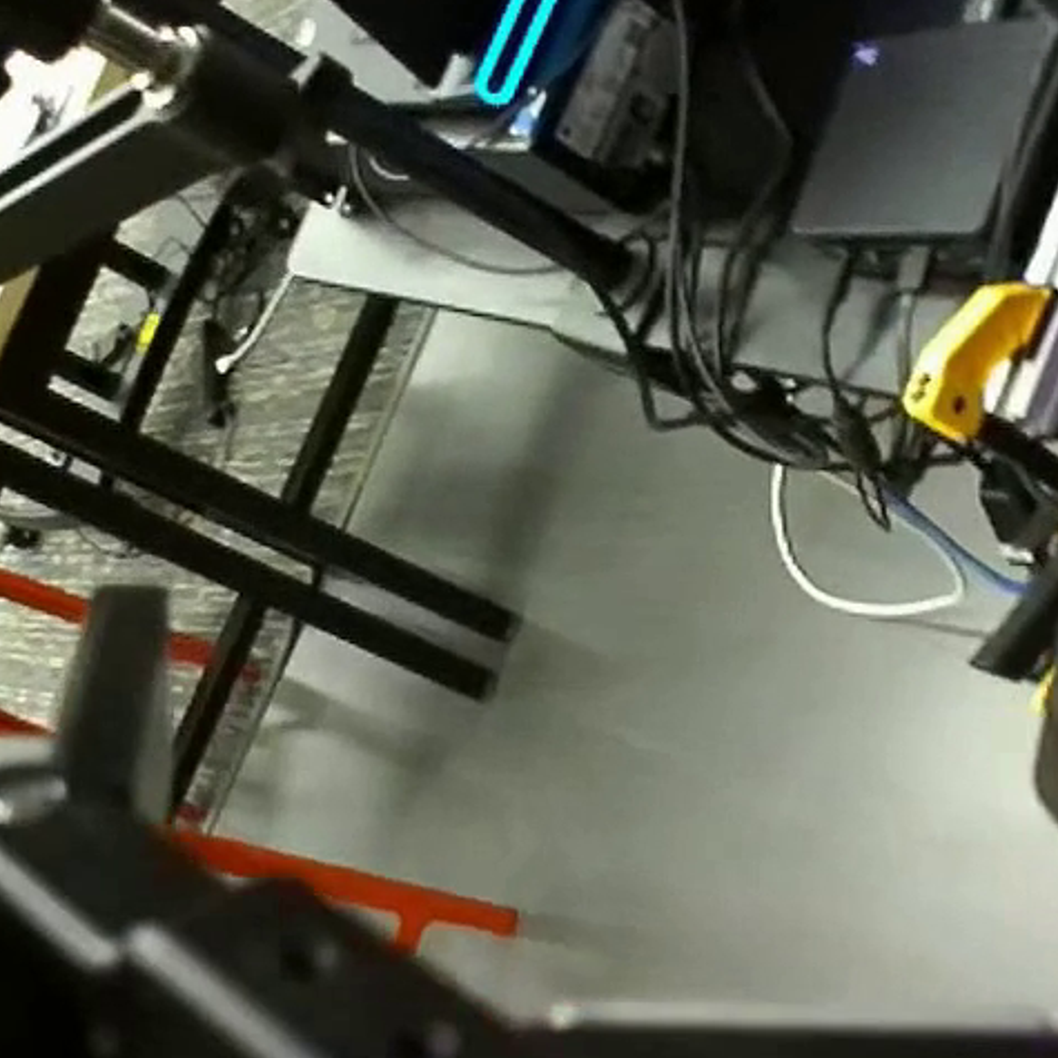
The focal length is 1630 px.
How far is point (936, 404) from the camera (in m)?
0.711
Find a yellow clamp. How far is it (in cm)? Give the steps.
Position in the image: (983, 337)
Endpoints: (928, 429), (1012, 284)
Apparent size = sqrt((1012 - 928)**2 + (429 - 284)**2) = 168 px
Physical size ~ 7.3 cm
Distance from the camera = focal length * physical size / apparent size = 1630 * 7.3 / 168 = 70.8 cm
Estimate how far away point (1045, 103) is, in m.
0.766
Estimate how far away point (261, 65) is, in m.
0.391
